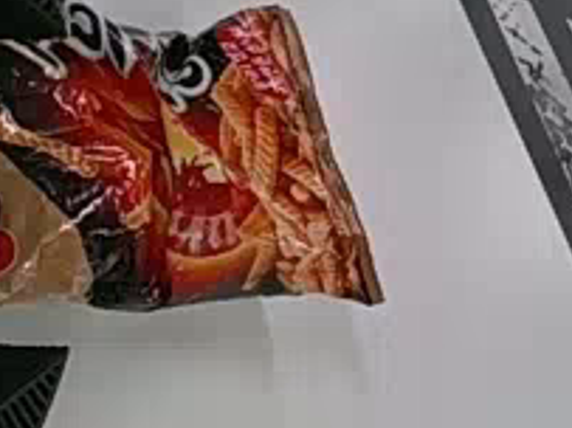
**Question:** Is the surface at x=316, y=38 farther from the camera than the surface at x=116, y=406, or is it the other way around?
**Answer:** the surface at x=316, y=38

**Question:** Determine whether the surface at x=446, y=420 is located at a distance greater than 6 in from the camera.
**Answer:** yes

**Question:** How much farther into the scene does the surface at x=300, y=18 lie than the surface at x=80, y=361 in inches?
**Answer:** 7.3 in

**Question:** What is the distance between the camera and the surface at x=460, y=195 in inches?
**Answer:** 17.9 in

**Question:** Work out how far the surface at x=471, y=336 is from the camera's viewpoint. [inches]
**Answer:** 15.5 in

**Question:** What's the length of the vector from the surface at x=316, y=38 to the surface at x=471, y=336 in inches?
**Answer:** 9.2 in

